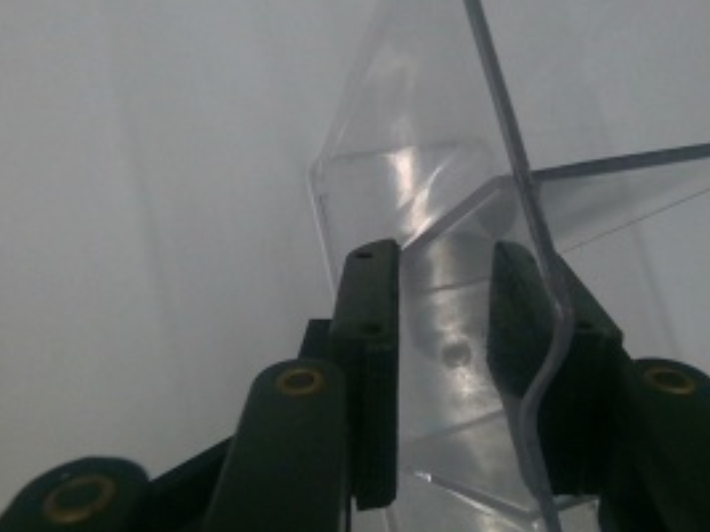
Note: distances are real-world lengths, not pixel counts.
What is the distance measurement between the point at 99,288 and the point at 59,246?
0.57 inches

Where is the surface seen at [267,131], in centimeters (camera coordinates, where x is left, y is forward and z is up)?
(2.5, 16.9, 3.9)

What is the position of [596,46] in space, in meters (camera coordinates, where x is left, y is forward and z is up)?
(-0.091, 0.210, 0.082)

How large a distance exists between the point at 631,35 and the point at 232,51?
152 mm

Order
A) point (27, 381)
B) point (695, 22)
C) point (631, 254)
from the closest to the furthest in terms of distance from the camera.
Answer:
point (27, 381)
point (631, 254)
point (695, 22)

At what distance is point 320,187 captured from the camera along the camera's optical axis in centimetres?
17.0

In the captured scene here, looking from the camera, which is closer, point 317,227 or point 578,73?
point 317,227

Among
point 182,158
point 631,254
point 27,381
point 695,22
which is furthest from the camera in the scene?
point 695,22

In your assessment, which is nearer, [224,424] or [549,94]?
[224,424]

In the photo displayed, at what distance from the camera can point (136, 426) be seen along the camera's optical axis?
0.472 ft

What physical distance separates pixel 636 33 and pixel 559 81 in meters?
0.047

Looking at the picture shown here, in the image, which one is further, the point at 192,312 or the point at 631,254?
the point at 631,254

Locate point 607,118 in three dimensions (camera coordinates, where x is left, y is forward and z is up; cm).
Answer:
(-9.2, 20.4, 5.4)

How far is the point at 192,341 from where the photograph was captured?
0.151 m

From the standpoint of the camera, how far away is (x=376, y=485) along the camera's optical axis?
0.248ft

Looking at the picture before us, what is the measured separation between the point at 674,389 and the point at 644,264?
14.1 centimetres

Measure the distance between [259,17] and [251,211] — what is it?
0.062 metres

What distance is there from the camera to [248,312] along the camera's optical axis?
15.6 cm

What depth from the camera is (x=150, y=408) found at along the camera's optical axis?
0.477 ft

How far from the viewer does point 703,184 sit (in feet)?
0.686

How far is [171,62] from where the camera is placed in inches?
6.51

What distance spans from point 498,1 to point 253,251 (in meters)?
0.127

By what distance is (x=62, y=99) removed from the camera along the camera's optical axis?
155 millimetres
